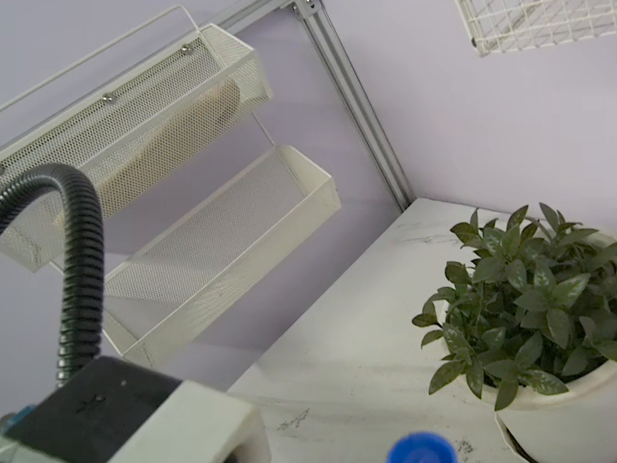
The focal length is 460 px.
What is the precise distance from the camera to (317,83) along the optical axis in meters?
0.791

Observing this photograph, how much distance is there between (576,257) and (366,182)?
577 millimetres

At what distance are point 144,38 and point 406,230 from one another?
17.78 inches

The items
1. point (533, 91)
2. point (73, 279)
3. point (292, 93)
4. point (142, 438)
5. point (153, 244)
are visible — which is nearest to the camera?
point (142, 438)

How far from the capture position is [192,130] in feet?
1.924

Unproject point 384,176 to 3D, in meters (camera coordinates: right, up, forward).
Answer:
(0.149, 0.096, 0.865)

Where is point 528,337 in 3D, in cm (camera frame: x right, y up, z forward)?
(14.7, -6.6, 27.9)

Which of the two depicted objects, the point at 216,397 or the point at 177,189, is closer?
the point at 216,397

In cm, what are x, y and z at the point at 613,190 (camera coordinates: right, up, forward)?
(35.0, 4.7, 46.5)

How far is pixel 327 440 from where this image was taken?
541mm

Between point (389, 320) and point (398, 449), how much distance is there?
0.574 meters

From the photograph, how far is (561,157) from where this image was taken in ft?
1.661

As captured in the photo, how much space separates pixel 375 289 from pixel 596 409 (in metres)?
0.454

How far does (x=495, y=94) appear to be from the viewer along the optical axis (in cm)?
54.3

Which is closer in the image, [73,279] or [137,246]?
[73,279]

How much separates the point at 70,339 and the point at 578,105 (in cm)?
49.1

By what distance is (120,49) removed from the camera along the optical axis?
66.7 centimetres

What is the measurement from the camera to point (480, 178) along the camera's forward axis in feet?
2.188

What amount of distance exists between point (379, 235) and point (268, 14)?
387 millimetres

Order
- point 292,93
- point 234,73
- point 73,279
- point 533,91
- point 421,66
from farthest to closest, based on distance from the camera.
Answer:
point 292,93
point 421,66
point 234,73
point 533,91
point 73,279

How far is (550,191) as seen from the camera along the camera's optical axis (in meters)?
0.551

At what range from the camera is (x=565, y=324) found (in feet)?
0.804

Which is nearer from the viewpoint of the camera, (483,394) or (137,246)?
(483,394)
